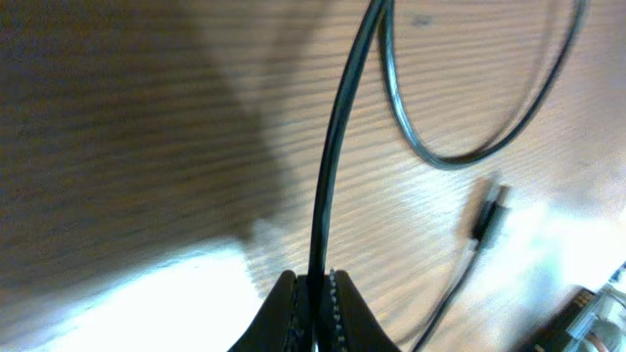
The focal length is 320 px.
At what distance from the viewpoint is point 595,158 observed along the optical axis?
30.0 cm

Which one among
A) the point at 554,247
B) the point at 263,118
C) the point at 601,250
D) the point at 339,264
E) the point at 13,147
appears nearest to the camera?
the point at 13,147

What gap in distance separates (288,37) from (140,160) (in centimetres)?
5.3

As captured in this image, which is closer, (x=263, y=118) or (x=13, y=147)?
(x=13, y=147)

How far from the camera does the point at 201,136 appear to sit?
87mm

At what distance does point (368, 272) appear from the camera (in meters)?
0.15

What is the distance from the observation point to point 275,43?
0.297 ft

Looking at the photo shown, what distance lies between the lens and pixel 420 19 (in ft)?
0.39

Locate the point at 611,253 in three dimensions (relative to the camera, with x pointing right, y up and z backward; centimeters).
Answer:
(47.8, -12.5, -50.8)

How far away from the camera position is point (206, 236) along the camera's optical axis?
9.7cm

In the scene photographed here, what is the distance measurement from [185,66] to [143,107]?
0.01 m

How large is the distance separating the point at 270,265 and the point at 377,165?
0.06 m

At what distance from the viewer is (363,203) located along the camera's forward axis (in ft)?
0.43

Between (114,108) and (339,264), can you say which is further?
(339,264)

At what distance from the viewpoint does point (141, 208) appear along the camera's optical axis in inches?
3.29

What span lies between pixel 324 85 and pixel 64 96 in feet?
0.23

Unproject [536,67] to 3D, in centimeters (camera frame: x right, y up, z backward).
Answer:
(12.8, 6.3, -18.2)

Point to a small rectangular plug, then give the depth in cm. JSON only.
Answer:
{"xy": [489, 211], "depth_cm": 20.2}
